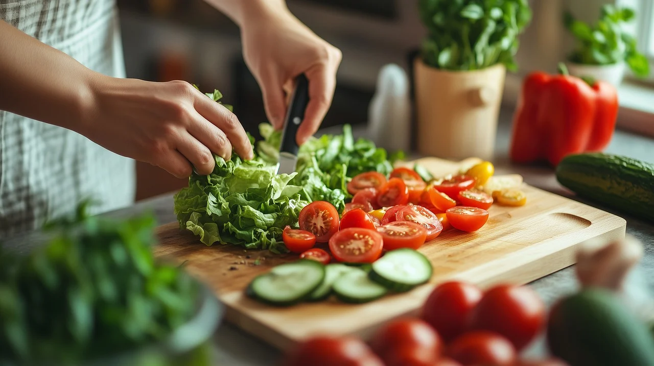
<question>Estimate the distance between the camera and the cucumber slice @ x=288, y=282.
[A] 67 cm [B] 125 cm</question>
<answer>A</answer>
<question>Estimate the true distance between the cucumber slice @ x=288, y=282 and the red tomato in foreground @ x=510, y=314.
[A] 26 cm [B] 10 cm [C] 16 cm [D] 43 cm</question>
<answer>C</answer>
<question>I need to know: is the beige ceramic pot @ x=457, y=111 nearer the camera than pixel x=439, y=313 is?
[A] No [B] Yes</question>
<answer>A</answer>
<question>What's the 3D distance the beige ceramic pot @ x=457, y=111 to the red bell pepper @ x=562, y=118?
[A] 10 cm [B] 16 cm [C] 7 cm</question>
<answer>A</answer>
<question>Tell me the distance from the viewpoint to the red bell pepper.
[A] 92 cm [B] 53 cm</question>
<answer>A</answer>
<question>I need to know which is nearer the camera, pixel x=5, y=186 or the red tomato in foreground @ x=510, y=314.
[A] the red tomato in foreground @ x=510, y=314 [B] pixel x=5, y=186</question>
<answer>A</answer>
